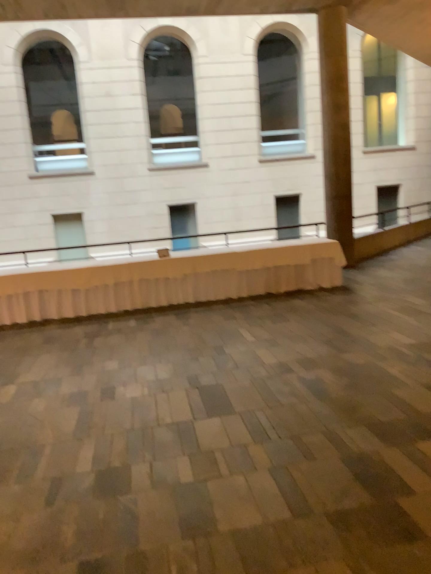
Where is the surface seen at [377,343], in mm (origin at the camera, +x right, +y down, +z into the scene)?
(1631, 627, 4789)

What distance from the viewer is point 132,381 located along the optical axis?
433cm

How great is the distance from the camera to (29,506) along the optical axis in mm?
2582

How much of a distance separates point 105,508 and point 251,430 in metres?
1.11

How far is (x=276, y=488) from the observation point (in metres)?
2.55

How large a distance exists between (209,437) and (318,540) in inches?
45.9

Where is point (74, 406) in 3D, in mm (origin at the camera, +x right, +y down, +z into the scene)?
(-1147, 1023, 3898)

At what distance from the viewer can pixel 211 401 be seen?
3764mm

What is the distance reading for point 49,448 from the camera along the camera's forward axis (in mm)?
3232

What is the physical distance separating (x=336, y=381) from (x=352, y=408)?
20.3 inches

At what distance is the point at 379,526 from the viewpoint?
2.19m

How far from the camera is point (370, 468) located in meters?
2.67

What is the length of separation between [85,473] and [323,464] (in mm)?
1414

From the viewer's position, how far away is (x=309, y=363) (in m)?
4.42

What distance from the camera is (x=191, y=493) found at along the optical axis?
257cm

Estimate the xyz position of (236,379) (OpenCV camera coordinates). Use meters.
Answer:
(0.19, 0.86, 4.19)
